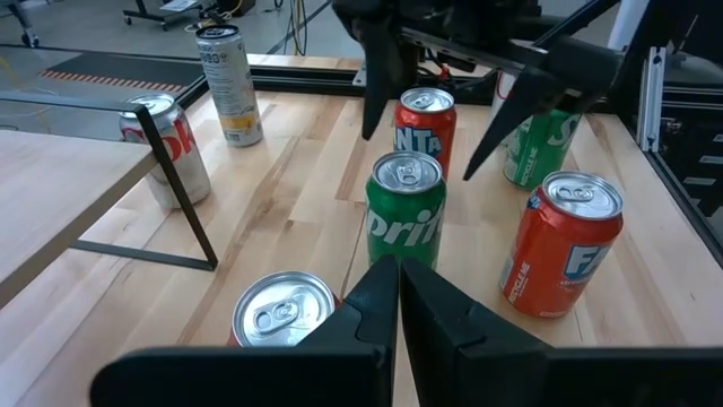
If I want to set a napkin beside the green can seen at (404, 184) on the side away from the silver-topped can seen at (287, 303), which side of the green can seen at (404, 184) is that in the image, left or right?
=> right
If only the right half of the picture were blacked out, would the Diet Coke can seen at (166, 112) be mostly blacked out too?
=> no
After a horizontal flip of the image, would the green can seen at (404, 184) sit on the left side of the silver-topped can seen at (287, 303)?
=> yes
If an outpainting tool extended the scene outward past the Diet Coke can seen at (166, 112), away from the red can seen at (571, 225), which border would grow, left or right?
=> left
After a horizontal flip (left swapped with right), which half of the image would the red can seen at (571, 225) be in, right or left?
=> left
